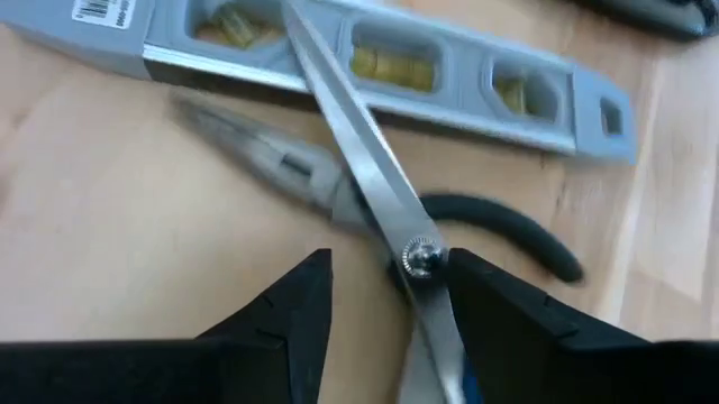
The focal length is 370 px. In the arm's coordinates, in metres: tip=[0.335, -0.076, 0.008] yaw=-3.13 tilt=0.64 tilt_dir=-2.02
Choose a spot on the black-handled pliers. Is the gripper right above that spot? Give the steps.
Black-handled pliers: at (275, 167)
Going straight down, the gripper lands at: (396, 269)
Offset right in the image ~ -0.036 m
Offset up in the image ~ 0.031 m
Image right, in the arm's axes = (cos(yaw), sin(yaw)) = (cos(-3.13), sin(-3.13)) = (-1.000, -0.012)
Image up, in the arm's axes = (-sin(yaw), cos(yaw)) = (0.012, -1.000)
Move = offset right * image right + offset up * image up = -0.036 * (-1.000, -0.012) + 0.031 * (0.012, -1.000) = (0.036, -0.031) m
Target = tip + move = (0.335, -0.076) + (0.036, -0.031) = (0.371, -0.107) m
Length of the move = sqrt(0.036**2 + (-0.031)**2) = 0.048 m
Lined up (within 0.02 m)? 0.048 >= 0.02, so no
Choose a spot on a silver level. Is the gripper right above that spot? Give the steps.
Silver level: at (472, 79)
Going straight down, the gripper lands at: (396, 269)
Offset right in the image ~ 0.033 m
Offset up in the image ~ 0.071 m
Image right, in the arm's axes = (cos(yaw), sin(yaw)) = (cos(-3.13), sin(-3.13)) = (-1.000, -0.012)
Image up, in the arm's axes = (-sin(yaw), cos(yaw)) = (0.012, -1.000)
Move = offset right * image right + offset up * image up = 0.033 * (-1.000, -0.012) + 0.071 * (0.012, -1.000) = (-0.032, -0.071) m
Target = tip + move = (0.335, -0.076) + (-0.032, -0.071) = (0.303, -0.147) m
Length of the move = sqrt((-0.032)**2 + (-0.071)**2) = 0.078 m
Lined up (within 0.02 m)? 0.078 >= 0.02, so no
